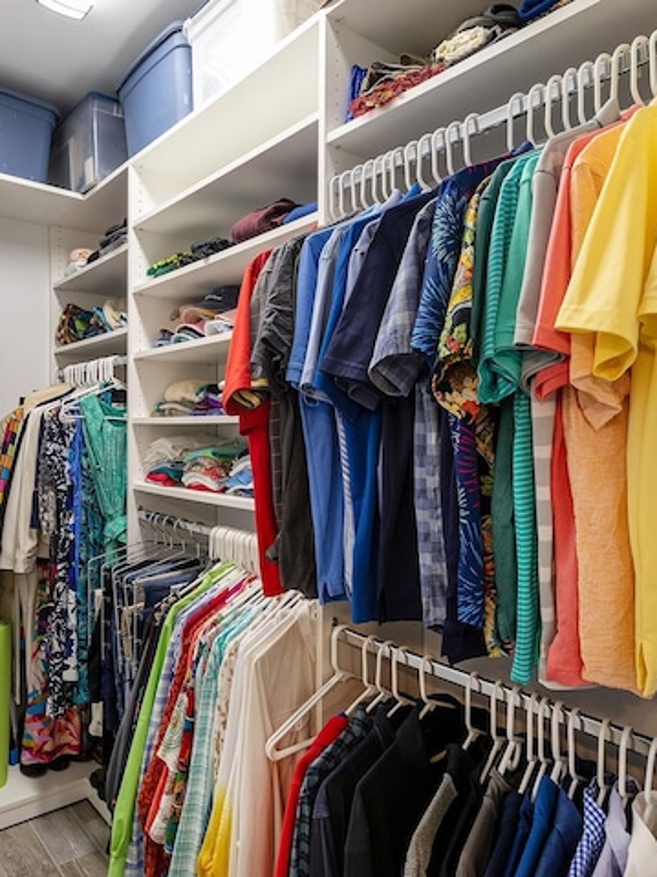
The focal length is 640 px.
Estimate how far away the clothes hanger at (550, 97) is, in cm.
97.1
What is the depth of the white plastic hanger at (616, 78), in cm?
89.3
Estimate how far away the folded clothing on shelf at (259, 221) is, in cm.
164.7
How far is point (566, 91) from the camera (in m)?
0.950
